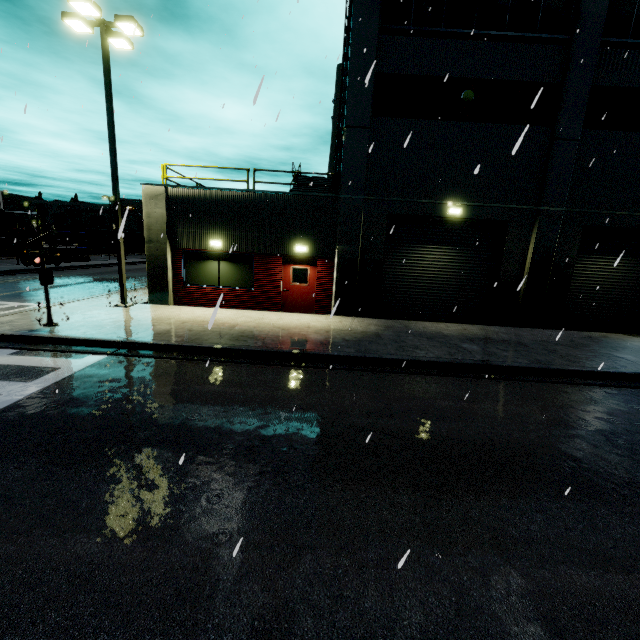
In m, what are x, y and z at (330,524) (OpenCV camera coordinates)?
(0.12, 2.34, 3.67)

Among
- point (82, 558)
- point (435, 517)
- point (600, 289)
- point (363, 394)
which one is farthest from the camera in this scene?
point (600, 289)

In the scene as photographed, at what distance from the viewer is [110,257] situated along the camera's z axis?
46.3 metres

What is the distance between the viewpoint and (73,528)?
3420 mm

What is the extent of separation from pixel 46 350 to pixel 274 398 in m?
6.55

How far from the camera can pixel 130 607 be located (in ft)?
8.93

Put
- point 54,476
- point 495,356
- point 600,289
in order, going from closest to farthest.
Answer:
point 54,476 → point 495,356 → point 600,289

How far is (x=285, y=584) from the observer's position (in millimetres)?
2984

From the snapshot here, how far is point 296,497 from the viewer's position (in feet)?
13.2

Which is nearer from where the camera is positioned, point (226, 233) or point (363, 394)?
point (363, 394)

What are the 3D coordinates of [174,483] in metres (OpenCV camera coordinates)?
(-1.88, 2.11, 4.14)

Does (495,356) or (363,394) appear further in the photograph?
(495,356)

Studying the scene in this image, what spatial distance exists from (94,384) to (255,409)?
3.59 m

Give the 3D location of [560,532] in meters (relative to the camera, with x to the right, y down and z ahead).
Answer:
(2.82, 2.49, 3.75)

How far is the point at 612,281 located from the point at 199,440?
57.2 feet

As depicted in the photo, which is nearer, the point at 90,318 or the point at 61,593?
the point at 61,593

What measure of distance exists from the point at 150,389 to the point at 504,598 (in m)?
6.52

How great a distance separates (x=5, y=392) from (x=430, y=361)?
9.43m

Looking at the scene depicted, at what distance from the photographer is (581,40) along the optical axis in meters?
11.5

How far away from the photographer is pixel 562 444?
557cm

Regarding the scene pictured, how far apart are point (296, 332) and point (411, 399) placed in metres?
4.92

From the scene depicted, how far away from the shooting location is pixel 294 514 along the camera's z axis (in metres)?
3.77

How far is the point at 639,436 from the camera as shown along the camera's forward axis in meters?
6.00
